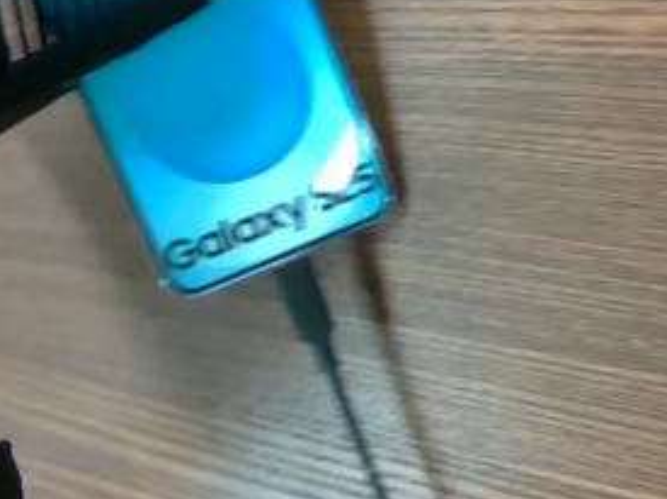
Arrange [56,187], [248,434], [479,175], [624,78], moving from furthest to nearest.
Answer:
[56,187]
[248,434]
[479,175]
[624,78]

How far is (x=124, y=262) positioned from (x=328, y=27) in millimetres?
128

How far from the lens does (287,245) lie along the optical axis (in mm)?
230

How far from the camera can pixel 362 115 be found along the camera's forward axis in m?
0.220

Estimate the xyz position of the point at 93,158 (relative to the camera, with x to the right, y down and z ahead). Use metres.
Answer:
(-0.087, -0.034, 0.295)

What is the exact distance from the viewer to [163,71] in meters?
0.223

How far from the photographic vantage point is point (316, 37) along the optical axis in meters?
0.214

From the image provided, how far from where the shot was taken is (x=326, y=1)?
0.232 meters

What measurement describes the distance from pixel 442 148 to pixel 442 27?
34 mm

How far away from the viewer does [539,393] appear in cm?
22.3

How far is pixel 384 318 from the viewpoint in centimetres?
24.4

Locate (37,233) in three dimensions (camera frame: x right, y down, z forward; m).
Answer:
(-0.115, -0.007, 0.318)

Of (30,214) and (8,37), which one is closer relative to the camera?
(8,37)

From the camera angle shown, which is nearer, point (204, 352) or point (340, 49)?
point (340, 49)

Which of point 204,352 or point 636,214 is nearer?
point 636,214

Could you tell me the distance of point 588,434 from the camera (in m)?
0.218

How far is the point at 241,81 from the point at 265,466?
13.7 cm

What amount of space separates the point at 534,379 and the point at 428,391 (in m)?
0.035

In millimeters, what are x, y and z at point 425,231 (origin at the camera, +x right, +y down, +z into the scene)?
(27, -6, 231)

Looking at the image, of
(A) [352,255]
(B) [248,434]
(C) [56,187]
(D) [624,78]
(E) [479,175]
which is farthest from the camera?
(C) [56,187]

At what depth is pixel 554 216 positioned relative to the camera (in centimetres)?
21.0

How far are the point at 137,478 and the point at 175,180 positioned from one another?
0.467 ft

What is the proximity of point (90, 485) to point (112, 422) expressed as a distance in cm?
3.4
